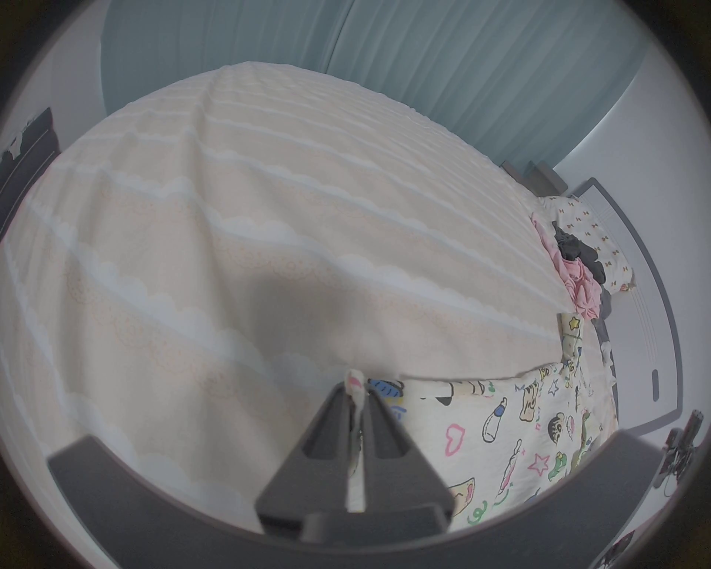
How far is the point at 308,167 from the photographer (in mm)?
172

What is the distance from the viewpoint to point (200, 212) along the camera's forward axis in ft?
0.356

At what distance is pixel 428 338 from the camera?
0.425 ft

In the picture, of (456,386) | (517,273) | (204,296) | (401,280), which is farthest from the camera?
(517,273)

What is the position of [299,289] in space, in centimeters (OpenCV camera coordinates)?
(-3.3, 0.3, 11.2)

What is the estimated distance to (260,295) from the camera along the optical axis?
10.2 centimetres

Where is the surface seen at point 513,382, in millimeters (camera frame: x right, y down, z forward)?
(150, 92, 137)

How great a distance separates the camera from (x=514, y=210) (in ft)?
1.397

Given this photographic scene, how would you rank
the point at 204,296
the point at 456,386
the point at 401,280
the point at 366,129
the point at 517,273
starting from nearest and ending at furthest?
the point at 204,296, the point at 456,386, the point at 401,280, the point at 517,273, the point at 366,129

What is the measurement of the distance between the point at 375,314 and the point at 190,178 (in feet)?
0.606

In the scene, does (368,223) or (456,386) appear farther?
(368,223)

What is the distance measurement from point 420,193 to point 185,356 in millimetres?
276

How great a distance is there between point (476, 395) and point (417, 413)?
0.058 m

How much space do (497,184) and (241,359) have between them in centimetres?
75.4

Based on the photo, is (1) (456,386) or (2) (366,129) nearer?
(1) (456,386)

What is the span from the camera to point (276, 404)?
0.261 feet

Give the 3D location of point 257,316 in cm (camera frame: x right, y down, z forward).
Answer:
(-5.2, 1.7, 9.6)

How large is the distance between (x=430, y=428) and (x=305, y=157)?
255mm

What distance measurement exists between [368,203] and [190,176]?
0.535 ft

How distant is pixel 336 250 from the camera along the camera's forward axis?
136 millimetres

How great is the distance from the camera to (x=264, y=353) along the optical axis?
89 millimetres

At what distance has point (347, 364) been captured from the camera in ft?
0.332

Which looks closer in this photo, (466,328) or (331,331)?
(331,331)
